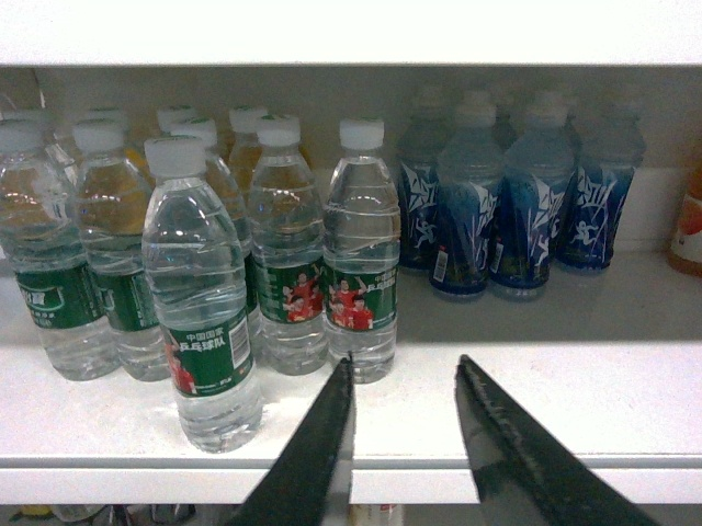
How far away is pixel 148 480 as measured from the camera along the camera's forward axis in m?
0.322

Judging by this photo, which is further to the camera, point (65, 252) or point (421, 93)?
point (421, 93)

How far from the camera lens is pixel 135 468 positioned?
327 millimetres

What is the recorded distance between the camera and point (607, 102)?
48.0 centimetres

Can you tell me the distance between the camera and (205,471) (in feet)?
1.053

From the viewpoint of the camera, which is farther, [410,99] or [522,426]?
[410,99]

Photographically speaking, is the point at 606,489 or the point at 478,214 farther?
the point at 478,214

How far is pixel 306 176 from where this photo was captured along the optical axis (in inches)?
13.34

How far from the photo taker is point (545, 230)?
0.470 meters

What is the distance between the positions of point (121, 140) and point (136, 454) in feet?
0.762

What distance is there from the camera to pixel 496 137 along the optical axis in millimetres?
472

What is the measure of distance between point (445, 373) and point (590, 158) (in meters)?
0.302

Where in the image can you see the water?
(203, 296)

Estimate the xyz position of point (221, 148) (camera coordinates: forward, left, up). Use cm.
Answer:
(42.1, 13.2, 11.9)

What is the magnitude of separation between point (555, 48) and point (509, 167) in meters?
0.282

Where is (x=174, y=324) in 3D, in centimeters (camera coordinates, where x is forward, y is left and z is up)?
(27.0, 11.3, -3.2)

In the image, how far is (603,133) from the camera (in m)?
0.487

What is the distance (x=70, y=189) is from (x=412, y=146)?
32.9cm
